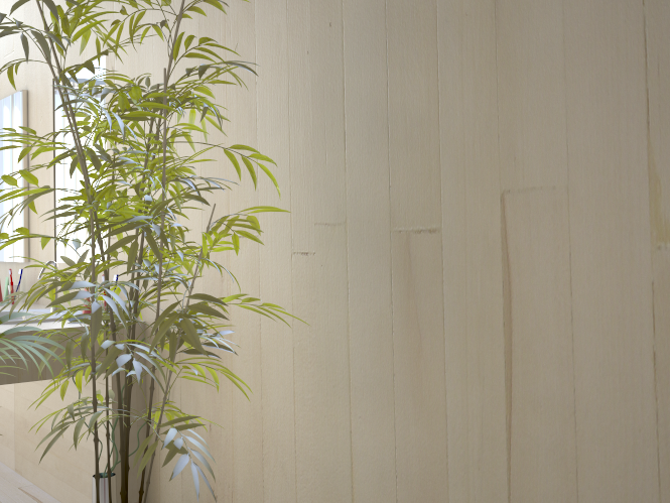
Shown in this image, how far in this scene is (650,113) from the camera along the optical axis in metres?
1.58

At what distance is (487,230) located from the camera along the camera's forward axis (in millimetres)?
1915

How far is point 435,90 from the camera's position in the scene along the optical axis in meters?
2.03

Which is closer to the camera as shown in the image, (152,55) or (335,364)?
(335,364)

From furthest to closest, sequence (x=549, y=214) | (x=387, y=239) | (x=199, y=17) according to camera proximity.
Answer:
(x=199, y=17) → (x=387, y=239) → (x=549, y=214)

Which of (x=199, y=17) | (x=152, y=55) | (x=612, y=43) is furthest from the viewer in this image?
(x=152, y=55)

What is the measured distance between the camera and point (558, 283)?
5.78 ft

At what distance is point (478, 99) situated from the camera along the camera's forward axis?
192 cm

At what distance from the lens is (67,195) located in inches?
160

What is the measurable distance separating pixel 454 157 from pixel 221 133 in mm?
1093

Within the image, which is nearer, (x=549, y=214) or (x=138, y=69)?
(x=549, y=214)

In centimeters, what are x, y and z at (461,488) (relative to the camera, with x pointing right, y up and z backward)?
(28, -52, -201)

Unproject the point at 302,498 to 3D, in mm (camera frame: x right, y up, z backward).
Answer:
(-90, -688, -2530)

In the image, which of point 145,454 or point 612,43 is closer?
point 612,43

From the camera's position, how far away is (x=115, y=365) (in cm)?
192

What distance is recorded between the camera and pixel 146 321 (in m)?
3.36

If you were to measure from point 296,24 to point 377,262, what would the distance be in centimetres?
75

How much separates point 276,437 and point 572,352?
3.77ft

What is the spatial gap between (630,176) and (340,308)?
3.13ft

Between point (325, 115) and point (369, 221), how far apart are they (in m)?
0.34

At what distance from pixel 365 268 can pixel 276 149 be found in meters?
0.53

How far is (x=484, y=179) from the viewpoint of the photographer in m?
1.92

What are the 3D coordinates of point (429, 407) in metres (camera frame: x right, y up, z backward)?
(0.22, -0.36, -2.08)
